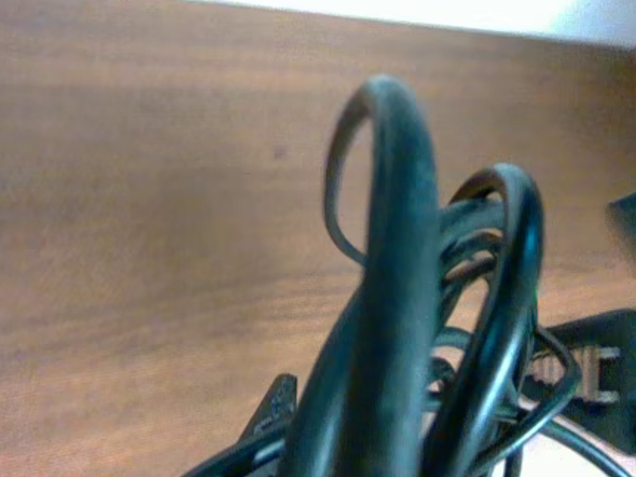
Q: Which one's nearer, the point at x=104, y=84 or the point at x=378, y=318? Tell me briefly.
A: Closer: the point at x=378, y=318
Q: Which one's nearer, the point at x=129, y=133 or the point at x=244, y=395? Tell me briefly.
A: Closer: the point at x=244, y=395
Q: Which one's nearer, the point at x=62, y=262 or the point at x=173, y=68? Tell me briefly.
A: Closer: the point at x=62, y=262
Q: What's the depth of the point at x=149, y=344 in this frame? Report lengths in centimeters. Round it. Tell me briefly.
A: It's 39 centimeters away.
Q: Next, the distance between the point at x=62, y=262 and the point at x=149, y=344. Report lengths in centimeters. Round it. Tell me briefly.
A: It's about 10 centimeters.
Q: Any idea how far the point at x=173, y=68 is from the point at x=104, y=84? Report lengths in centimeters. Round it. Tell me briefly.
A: 8 centimeters or so.
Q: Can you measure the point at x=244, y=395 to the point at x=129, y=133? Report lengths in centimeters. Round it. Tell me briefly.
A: About 27 centimeters, straight-line.
